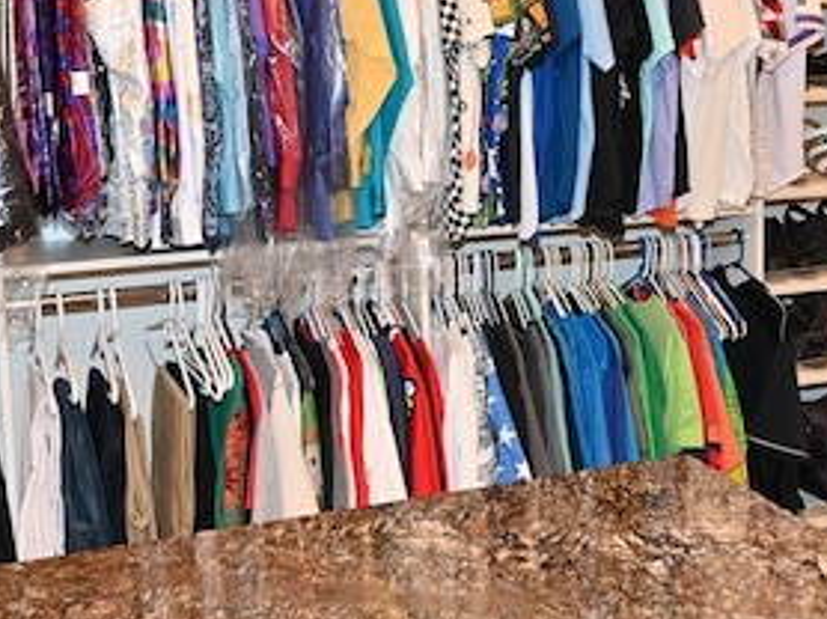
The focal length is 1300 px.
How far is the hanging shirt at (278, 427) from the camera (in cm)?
262.3
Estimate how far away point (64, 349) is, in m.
2.773
